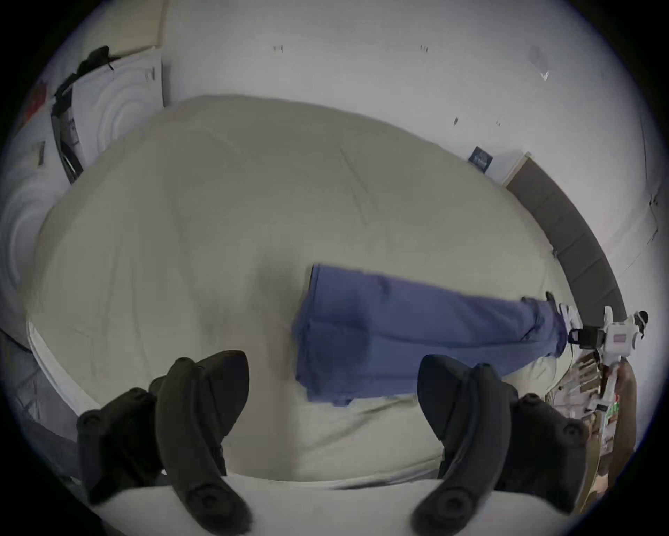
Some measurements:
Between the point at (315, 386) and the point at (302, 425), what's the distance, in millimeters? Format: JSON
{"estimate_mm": 41}
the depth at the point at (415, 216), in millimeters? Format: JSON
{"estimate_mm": 345}
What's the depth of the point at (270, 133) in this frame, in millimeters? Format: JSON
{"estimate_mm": 395}
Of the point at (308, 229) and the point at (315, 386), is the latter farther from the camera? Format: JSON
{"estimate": false}
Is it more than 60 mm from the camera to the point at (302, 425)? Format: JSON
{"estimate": true}
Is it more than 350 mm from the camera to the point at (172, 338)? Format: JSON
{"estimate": false}
